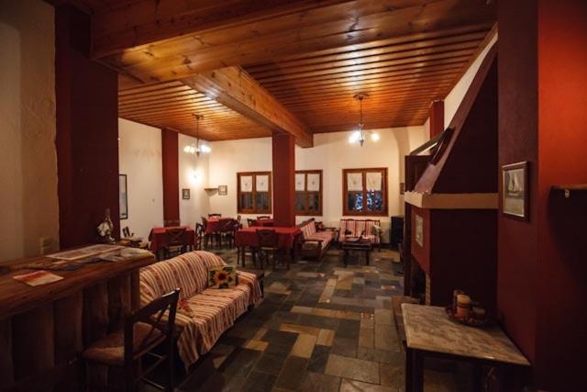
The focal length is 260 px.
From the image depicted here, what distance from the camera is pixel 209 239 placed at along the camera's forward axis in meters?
8.25

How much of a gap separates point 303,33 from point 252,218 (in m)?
7.20

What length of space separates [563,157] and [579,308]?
0.75 m

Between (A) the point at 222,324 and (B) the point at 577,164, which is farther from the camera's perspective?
(A) the point at 222,324

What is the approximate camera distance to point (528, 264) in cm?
140

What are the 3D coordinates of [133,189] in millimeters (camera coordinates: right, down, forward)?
(-3917, -157, 6395)

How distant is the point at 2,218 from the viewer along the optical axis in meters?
1.89

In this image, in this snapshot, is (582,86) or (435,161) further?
(435,161)

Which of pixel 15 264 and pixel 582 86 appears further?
pixel 15 264

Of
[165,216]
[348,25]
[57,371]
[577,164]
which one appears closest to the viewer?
[577,164]

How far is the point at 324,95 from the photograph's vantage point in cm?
475

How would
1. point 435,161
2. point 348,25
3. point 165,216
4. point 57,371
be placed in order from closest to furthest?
point 57,371 → point 348,25 → point 435,161 → point 165,216

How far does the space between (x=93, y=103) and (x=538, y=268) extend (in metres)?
3.35

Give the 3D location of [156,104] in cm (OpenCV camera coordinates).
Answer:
(-271, -181, 516)

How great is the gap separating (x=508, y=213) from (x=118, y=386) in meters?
2.98

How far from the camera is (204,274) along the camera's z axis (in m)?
3.34

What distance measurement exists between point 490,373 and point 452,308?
1.49ft

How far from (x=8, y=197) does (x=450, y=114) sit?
18.4 feet

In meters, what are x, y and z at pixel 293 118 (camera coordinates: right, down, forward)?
(0.01, -1.83, 6.20)

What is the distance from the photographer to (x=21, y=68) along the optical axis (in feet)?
6.48

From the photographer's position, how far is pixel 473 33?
2855 mm

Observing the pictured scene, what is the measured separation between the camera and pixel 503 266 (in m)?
1.71

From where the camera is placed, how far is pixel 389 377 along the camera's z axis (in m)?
2.25
